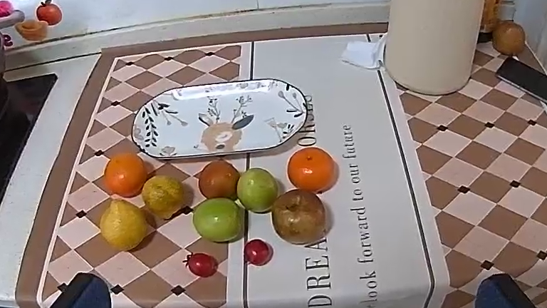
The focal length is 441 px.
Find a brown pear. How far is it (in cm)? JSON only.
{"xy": [299, 215], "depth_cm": 51.1}
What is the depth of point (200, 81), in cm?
77.0
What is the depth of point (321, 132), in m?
0.67
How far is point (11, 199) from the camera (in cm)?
61.3
